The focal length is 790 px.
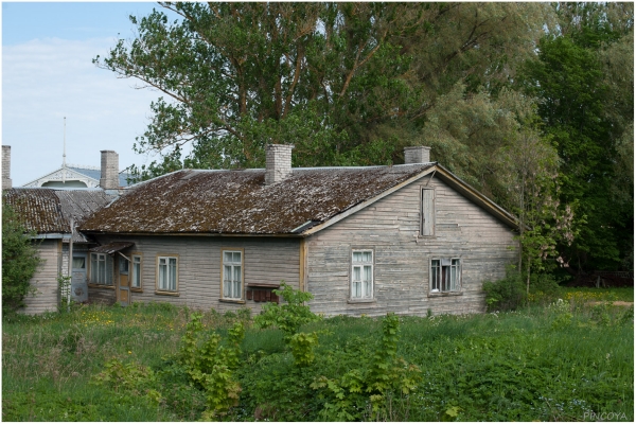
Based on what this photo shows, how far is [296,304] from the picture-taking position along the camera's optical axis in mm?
14016

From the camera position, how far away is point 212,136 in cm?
4097

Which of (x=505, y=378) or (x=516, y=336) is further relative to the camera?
(x=516, y=336)

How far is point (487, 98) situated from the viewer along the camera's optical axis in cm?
3856

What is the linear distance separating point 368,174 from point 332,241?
151 inches

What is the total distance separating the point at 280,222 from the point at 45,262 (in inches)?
306

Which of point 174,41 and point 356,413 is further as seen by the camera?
point 174,41

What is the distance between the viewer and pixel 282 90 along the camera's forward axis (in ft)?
143

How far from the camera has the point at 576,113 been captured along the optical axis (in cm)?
4041

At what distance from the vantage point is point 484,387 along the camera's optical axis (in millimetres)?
11312

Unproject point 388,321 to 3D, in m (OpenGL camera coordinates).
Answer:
(1.03, -1.61, -11.61)

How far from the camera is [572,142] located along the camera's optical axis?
39.1 meters

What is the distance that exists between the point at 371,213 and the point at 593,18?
28.0 metres

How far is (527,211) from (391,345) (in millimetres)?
19985

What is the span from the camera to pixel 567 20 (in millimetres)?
51906

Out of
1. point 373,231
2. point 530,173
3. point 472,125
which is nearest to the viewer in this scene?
point 373,231

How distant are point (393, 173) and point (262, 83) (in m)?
18.6

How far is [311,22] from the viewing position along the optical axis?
4050 centimetres

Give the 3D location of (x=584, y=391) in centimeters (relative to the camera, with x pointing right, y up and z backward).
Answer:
(371, -250, -1102)

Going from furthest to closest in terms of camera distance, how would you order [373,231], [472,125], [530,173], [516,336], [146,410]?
1. [472,125]
2. [530,173]
3. [373,231]
4. [516,336]
5. [146,410]

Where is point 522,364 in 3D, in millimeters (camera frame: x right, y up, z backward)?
(3061, -2282, -11875)

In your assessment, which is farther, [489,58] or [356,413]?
[489,58]

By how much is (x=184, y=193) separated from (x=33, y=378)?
17.9 metres
